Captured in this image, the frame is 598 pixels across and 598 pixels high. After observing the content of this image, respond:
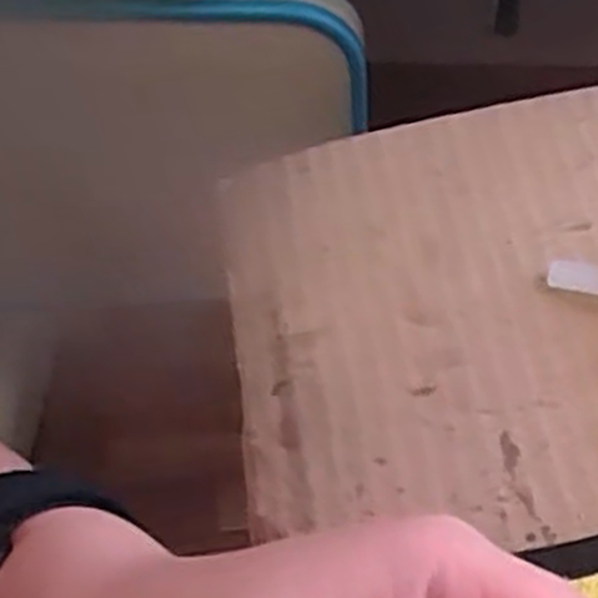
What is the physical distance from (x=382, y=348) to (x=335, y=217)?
0.05 m

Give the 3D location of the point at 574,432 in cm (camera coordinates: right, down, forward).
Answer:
(7.4, 3.6, 25.7)

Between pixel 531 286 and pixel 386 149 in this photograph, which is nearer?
pixel 531 286

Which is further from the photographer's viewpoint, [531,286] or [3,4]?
[3,4]

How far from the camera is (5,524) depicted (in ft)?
0.82

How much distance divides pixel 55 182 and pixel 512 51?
8.14 inches

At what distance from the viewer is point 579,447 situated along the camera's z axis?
254 millimetres

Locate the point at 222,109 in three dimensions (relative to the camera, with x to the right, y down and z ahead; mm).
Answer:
(-30, -77, 409)

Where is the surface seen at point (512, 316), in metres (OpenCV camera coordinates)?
(0.062, 0.005, 0.279)

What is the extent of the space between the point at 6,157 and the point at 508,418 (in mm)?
248

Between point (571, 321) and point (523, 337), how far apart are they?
0.048 ft

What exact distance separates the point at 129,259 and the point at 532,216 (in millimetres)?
233

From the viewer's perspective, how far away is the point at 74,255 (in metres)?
0.47

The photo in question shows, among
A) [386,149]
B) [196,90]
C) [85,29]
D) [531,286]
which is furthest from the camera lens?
[196,90]

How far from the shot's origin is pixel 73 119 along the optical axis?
39.9 cm

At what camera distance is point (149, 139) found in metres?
0.41

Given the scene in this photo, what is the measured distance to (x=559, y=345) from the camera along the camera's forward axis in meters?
0.27

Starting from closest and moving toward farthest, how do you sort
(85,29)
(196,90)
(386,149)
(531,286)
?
(531,286), (386,149), (85,29), (196,90)

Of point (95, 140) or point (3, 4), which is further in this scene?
point (95, 140)

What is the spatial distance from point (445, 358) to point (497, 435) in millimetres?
27

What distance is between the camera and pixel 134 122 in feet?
1.33

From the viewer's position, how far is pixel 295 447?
26.7 centimetres

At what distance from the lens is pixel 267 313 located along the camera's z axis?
0.29 meters
